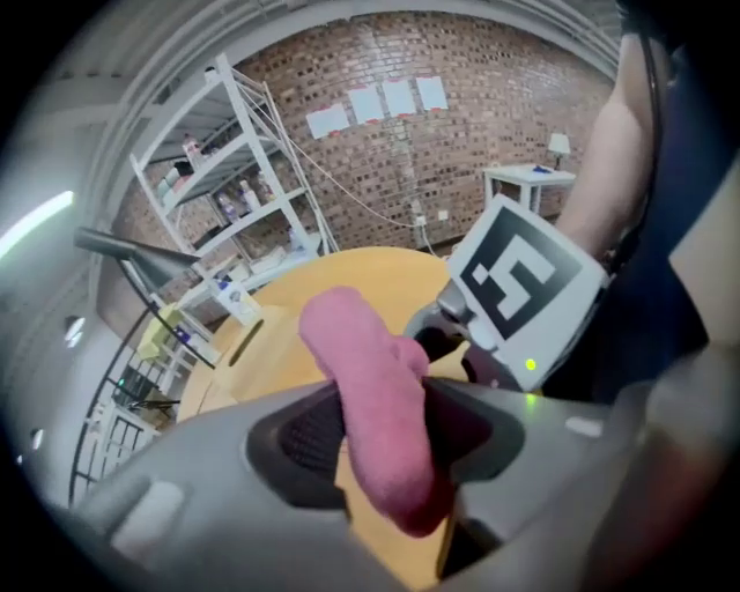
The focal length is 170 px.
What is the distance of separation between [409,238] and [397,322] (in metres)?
1.452

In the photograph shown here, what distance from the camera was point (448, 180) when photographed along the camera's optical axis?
52.02 inches

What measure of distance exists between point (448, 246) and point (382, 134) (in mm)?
1195

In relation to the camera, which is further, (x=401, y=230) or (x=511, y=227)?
(x=401, y=230)

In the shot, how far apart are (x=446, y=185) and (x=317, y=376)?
1700mm

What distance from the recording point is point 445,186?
1355mm

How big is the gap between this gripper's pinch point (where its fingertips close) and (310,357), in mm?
299

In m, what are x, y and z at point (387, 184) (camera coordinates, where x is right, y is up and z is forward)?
(0.089, 0.916, 1.320)

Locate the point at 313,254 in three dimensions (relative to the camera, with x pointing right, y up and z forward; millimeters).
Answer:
(-408, 250, 1075)

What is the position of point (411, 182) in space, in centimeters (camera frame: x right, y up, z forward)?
(28.6, 94.7, 131.9)

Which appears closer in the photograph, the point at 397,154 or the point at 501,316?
the point at 501,316

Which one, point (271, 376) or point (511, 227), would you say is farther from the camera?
point (271, 376)

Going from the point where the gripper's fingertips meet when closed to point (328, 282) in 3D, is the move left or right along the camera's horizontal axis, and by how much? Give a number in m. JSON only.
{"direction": "left", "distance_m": 0.163}

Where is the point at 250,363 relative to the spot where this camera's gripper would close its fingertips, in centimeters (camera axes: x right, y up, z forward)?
(-26.5, -8.9, 18.3)

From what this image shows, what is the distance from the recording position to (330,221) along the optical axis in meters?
1.472

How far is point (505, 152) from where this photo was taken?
113.5 centimetres

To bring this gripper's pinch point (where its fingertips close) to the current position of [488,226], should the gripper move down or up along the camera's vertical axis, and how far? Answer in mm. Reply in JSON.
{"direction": "up", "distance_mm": 91}

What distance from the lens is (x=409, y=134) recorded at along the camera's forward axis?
3.509 feet

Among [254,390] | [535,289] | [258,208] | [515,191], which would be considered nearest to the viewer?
[535,289]

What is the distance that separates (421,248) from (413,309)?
58.80 inches

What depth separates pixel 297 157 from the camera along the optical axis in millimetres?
1099

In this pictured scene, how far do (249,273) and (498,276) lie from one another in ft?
5.159

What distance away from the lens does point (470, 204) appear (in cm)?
146.3

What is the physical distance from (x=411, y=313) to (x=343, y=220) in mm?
1370

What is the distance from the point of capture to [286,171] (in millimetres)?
1153

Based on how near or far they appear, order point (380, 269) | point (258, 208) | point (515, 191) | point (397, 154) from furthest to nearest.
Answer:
point (515, 191), point (397, 154), point (258, 208), point (380, 269)

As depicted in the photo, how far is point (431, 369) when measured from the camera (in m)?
0.264
